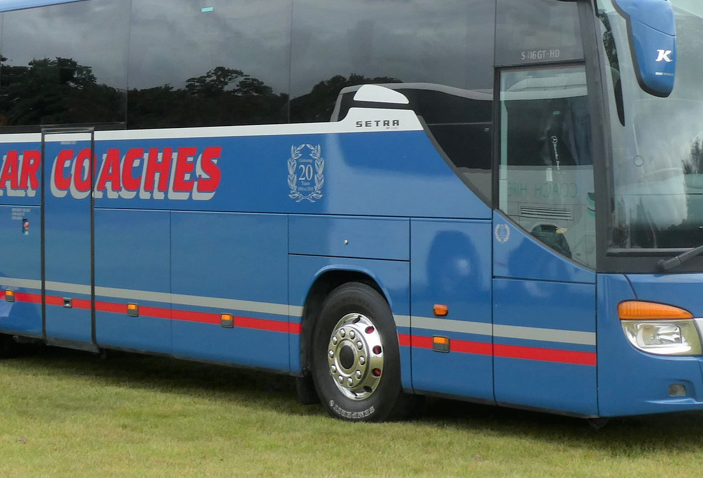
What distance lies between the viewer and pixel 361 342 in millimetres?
10507

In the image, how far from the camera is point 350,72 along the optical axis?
1048 centimetres

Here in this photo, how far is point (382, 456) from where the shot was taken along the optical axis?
905 centimetres

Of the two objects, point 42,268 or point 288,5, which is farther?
point 42,268

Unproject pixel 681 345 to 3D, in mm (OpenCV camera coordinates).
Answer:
(2118, 679, 8822)

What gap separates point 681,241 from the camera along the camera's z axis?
882cm

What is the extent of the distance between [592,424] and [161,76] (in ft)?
16.4

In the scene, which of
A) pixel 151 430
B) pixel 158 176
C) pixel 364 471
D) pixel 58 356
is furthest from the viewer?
pixel 58 356

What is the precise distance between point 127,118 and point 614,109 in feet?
17.8

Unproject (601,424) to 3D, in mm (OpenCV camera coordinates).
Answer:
(1770, 1311, 9740)

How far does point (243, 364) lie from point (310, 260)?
132 centimetres

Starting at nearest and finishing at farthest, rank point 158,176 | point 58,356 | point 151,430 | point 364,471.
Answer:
point 364,471 → point 151,430 → point 158,176 → point 58,356

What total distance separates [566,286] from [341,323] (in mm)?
2279

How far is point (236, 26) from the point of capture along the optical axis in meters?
11.6

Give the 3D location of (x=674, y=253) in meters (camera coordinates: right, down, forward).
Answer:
(2.07, 0.09, 8.80)

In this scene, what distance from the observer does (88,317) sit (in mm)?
13340

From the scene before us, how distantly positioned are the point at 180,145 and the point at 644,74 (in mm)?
5336

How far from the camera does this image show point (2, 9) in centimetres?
1442

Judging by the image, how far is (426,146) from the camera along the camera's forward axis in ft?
32.5

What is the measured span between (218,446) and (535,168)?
289cm

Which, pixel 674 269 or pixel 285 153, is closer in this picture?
pixel 674 269

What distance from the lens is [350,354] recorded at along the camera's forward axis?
34.9ft

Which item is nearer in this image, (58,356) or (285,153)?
(285,153)
